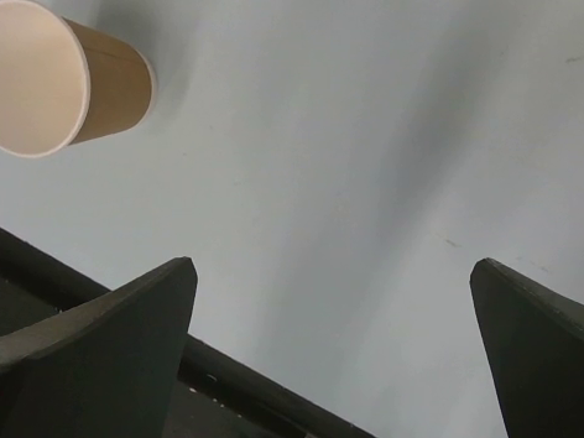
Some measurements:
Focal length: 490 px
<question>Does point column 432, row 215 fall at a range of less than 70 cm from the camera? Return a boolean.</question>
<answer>true</answer>
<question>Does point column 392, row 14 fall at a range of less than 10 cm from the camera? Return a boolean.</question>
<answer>false</answer>
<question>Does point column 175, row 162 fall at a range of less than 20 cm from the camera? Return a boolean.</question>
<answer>false</answer>
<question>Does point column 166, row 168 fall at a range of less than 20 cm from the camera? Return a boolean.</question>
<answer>false</answer>
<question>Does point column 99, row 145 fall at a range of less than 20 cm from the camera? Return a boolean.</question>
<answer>false</answer>
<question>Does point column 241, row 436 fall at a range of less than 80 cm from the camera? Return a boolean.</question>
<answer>true</answer>
